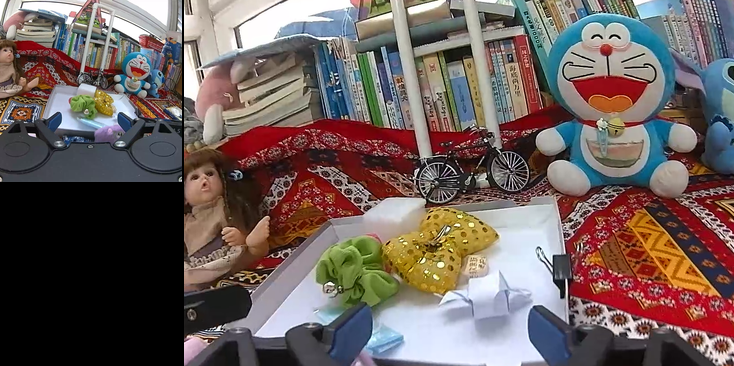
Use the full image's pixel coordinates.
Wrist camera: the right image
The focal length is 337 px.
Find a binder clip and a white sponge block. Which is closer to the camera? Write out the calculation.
Binder clip: at (560, 265), depth ≈ 24.7 cm
White sponge block: at (396, 213), depth ≈ 35.2 cm
Comparison: 24.7 < 35.2
Closer: binder clip
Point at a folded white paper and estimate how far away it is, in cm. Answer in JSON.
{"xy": [486, 297], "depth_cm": 24.2}
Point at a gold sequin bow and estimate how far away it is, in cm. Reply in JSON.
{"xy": [439, 247], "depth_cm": 31.8}
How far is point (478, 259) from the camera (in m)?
0.32
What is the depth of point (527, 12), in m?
0.45
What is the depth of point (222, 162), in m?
0.44
